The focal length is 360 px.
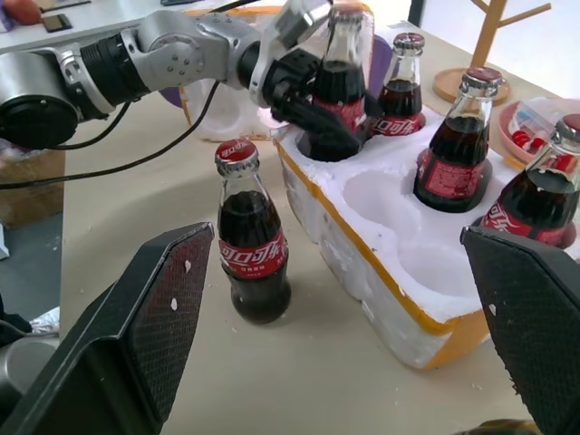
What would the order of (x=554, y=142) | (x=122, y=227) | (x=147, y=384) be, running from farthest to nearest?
(x=122, y=227)
(x=554, y=142)
(x=147, y=384)

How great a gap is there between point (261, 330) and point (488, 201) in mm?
232

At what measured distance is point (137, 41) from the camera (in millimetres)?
312

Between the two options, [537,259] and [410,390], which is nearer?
[537,259]

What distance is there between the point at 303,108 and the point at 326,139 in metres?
0.035

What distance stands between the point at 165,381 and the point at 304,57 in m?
0.308

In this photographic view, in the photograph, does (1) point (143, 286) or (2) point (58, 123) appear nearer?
(1) point (143, 286)

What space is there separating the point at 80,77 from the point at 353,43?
0.236 m

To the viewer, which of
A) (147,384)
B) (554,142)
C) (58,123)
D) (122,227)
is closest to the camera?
(147,384)

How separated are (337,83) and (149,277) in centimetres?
27.9

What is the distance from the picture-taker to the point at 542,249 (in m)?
0.074

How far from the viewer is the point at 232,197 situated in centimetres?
25.0

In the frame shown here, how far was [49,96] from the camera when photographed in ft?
0.960

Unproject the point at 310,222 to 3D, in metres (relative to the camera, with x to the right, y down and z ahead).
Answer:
(0.025, 0.006, 0.370)

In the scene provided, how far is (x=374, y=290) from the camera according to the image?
0.918ft

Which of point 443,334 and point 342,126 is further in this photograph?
point 342,126

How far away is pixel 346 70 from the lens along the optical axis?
0.984 ft

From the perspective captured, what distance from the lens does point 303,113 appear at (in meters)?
0.317

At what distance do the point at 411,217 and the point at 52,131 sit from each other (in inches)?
12.83

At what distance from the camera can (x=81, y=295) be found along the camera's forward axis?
1.194 feet

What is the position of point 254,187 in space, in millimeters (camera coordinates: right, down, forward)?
(-22, -21, 250)

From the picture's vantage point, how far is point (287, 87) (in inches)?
12.31

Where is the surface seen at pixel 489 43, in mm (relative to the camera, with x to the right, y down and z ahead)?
(352, -299, 611)
